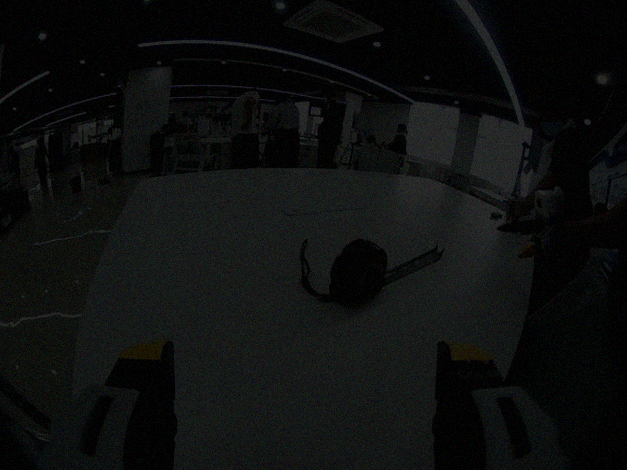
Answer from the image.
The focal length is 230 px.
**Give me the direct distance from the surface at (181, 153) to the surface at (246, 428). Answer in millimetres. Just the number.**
3039

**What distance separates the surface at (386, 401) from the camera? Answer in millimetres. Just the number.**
177

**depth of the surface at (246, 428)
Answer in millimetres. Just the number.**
138

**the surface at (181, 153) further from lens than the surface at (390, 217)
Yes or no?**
yes

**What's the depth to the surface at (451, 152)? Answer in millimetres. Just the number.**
4997

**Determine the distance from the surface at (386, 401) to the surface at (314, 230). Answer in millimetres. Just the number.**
395

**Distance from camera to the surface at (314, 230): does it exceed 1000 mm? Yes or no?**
no

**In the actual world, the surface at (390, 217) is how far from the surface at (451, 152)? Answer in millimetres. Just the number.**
5939

